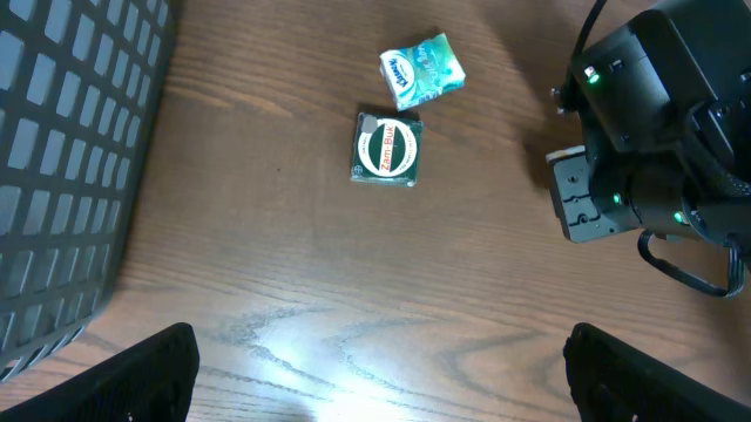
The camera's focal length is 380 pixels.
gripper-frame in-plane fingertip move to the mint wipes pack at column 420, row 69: Right by 40mm, then up by 35mm.
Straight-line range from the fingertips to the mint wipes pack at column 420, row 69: 314mm.
